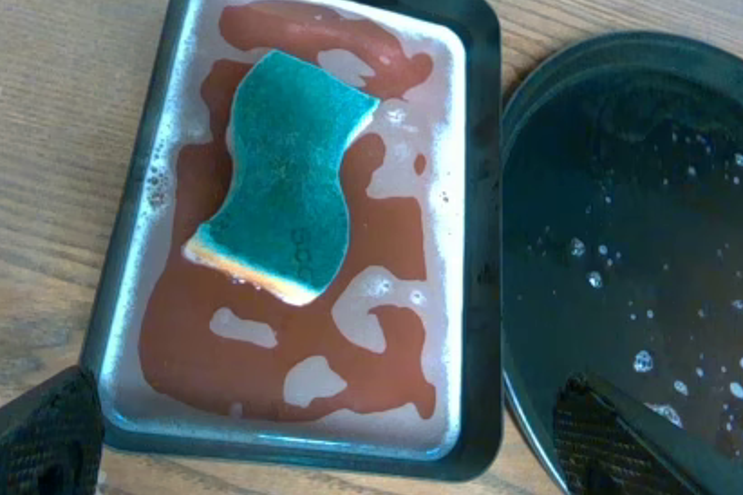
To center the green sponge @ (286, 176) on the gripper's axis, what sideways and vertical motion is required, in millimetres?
left 21 mm, down 47 mm
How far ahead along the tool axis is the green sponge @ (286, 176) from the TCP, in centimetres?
19.1 cm
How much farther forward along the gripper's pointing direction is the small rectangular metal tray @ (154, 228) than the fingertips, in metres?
0.177 m
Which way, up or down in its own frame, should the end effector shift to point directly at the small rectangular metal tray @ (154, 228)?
down
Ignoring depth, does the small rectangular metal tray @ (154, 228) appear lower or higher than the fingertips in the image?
higher
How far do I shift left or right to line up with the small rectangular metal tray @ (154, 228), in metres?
left 0.085 m
